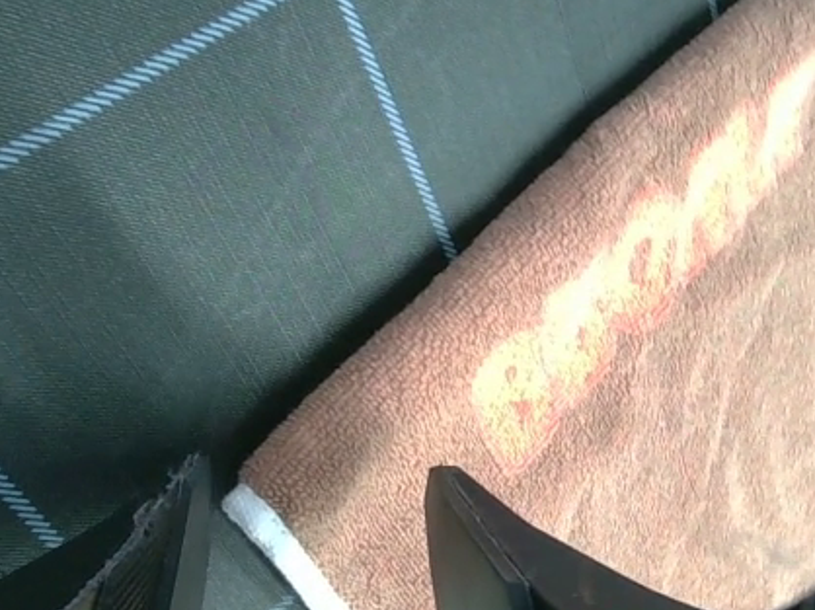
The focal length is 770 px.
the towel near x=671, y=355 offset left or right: 0.099 m to the right
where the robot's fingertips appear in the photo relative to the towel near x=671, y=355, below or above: below
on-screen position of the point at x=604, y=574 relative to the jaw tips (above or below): below
